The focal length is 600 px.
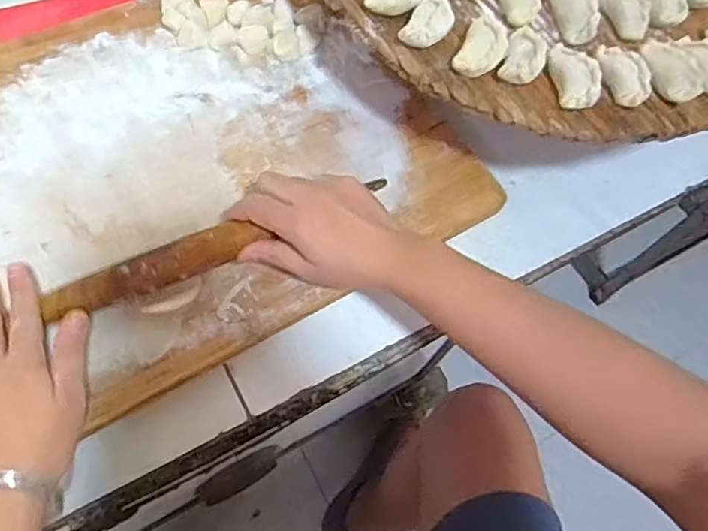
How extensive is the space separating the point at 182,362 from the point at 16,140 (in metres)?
0.242

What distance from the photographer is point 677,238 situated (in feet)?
3.672

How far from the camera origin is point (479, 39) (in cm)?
44.8

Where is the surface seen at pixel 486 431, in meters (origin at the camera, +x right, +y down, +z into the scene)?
(0.148, 0.186, 0.734)

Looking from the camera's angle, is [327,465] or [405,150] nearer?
[405,150]

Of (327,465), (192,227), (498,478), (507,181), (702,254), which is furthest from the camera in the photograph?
(702,254)

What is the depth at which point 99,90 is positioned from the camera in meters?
0.509

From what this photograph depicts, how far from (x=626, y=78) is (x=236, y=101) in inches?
12.43

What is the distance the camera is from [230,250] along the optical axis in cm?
42.8

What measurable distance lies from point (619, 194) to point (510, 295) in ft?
0.833

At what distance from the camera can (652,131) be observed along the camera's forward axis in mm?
458

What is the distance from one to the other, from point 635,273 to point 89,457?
113.9 cm

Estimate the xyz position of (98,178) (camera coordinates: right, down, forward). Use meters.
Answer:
(-0.210, -0.072, 0.470)

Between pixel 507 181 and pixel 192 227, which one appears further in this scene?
pixel 507 181

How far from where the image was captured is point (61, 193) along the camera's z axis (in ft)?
1.505

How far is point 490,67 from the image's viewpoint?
1.469ft

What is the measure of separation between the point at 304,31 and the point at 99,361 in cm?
35.4

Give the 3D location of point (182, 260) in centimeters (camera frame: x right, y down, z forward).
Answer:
(-12.3, -0.5, 41.7)

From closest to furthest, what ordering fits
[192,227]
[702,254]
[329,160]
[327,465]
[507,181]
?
[192,227] → [329,160] → [507,181] → [327,465] → [702,254]

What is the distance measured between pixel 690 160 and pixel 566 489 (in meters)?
0.346

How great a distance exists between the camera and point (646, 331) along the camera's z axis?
5.170ft

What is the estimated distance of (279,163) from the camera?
0.509 m

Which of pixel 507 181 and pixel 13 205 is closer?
pixel 13 205
